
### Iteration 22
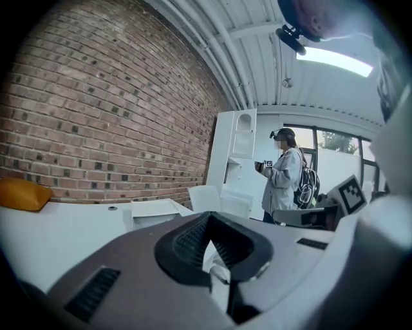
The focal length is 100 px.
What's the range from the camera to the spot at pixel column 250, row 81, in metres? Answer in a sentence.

The camera is 1.49 metres from the spot at pixel column 250, row 81.

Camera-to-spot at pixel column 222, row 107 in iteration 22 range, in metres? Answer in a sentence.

Its depth is about 1.56 metres.

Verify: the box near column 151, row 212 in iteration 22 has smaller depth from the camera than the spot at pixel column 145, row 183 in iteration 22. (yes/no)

yes


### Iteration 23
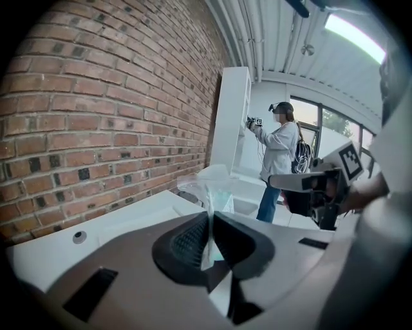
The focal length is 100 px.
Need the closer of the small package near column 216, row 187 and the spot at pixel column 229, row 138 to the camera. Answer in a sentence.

The small package near column 216, row 187 is nearer.

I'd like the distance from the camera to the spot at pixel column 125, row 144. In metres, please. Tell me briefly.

0.33 metres.

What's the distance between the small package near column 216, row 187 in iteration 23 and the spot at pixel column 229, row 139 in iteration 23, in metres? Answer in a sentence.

They're about 0.84 metres apart.

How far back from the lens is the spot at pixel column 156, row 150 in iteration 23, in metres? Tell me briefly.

Approximately 0.48 metres.

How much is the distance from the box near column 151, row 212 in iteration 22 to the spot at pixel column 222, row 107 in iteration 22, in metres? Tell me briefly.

roughly 1.78 metres

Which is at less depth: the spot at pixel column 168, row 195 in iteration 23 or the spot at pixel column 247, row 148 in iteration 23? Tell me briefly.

the spot at pixel column 168, row 195 in iteration 23

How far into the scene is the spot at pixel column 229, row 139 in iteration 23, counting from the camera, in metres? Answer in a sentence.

Its depth is about 0.89 metres.

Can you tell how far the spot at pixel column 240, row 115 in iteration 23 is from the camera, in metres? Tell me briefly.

0.81 metres, roughly.

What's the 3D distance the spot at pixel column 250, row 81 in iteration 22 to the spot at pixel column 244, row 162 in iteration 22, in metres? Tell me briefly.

Somewhere around 1.72 metres.

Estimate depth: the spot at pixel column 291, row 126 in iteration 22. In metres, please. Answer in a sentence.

The camera is 1.91 metres from the spot at pixel column 291, row 126 in iteration 22.

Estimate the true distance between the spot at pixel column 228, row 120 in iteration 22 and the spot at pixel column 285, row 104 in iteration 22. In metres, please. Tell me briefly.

Best guess: 1.94 metres.

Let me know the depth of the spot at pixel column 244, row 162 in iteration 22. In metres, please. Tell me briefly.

Approximately 2.16 metres.

